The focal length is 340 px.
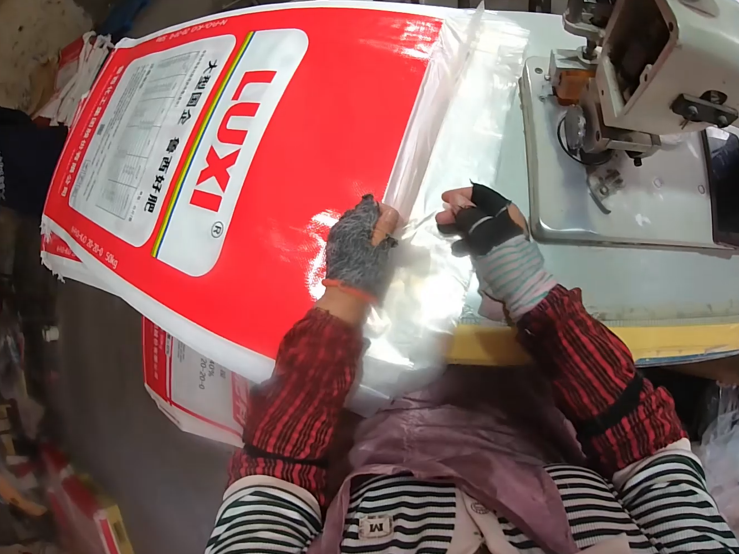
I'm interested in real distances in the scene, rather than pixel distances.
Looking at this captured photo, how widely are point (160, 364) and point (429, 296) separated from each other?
3.566 feet

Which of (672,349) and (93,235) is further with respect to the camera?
(93,235)

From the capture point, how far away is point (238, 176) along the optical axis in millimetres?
431

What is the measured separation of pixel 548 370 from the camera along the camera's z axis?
0.28 m

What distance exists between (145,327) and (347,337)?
1.09 metres

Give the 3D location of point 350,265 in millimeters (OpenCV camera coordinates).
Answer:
(-18, -12, 337)

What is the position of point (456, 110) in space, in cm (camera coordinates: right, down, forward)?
(11.0, -21.5, 39.2)

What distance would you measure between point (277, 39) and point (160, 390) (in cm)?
117.6

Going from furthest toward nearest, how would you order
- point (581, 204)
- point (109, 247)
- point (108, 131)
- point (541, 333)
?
point (108, 131) → point (109, 247) → point (581, 204) → point (541, 333)

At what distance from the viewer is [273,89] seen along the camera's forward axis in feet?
1.40

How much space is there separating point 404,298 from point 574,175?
0.807 ft

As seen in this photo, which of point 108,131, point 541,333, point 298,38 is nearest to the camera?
point 541,333

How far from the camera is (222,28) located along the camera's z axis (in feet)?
1.58

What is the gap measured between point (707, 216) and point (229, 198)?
63.1 cm

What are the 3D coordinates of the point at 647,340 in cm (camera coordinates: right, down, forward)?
(34.4, 8.6, 31.5)

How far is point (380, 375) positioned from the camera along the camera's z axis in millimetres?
402

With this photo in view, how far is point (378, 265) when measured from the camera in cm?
34.5

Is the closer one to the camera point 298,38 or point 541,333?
point 541,333

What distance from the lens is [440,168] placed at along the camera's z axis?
15.63 inches

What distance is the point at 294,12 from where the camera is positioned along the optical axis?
0.43 meters

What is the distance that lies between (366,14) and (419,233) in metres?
0.36

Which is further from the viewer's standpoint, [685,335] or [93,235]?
[93,235]

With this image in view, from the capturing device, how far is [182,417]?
1007 millimetres
